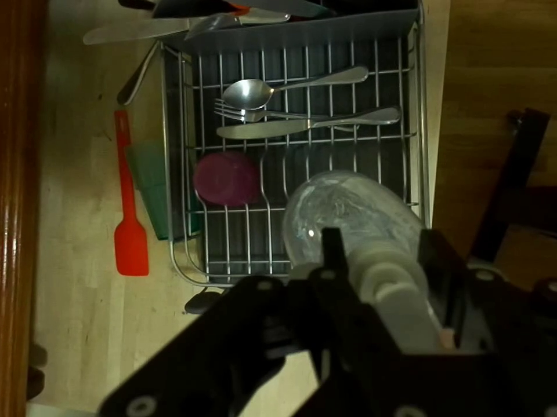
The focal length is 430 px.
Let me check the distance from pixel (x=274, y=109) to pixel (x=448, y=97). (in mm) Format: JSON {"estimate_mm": 1023}
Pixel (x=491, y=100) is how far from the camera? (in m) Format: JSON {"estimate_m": 1.364}
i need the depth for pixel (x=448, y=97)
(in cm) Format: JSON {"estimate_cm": 139.3}
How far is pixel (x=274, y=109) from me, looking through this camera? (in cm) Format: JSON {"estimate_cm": 57.8}
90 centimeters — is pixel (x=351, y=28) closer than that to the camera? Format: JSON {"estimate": true}
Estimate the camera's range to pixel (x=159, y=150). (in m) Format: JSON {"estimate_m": 0.580}
